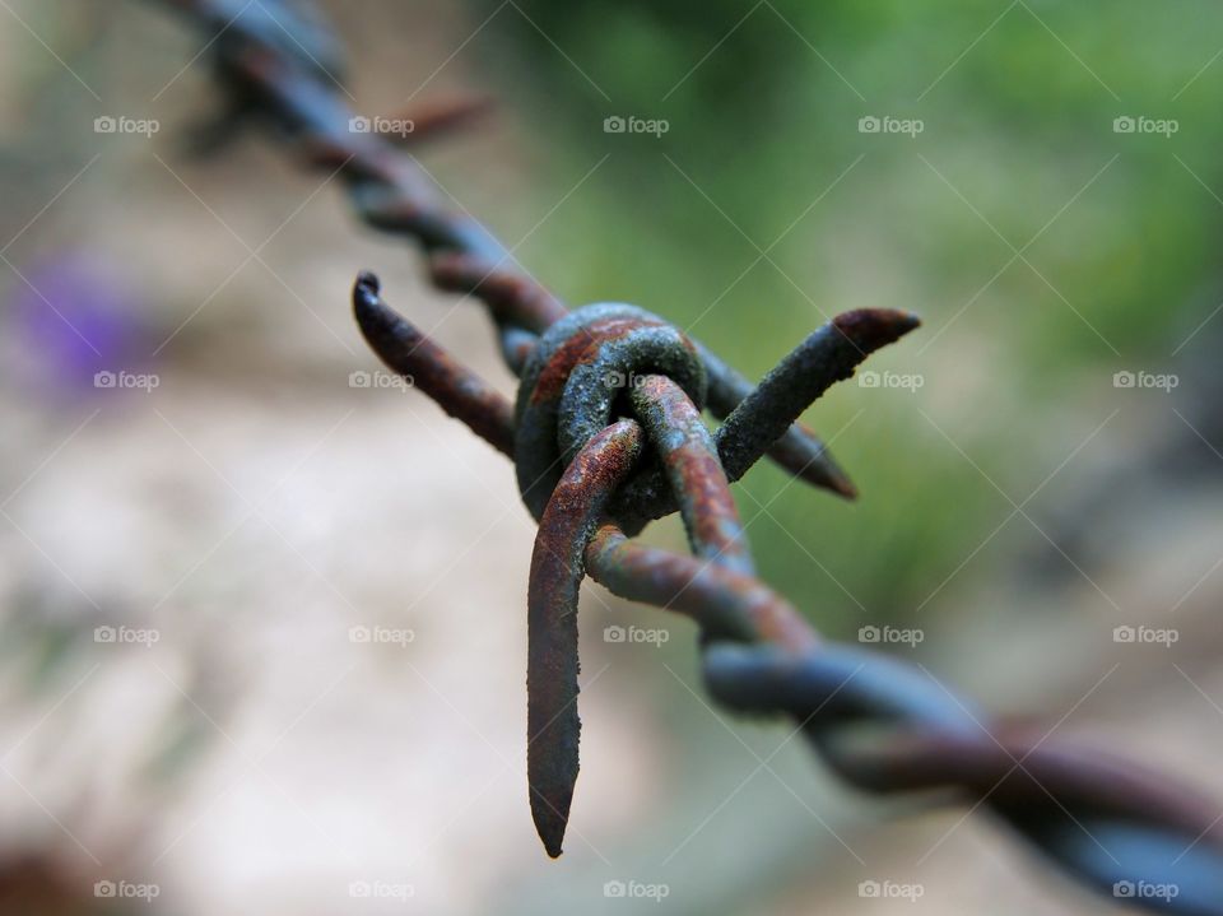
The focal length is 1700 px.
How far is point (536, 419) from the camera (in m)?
0.075
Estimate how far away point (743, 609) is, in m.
0.055
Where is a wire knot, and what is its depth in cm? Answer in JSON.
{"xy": [590, 386], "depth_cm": 7.2}
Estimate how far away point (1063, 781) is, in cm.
4.9
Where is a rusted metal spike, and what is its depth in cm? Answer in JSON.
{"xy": [561, 623], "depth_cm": 6.4}
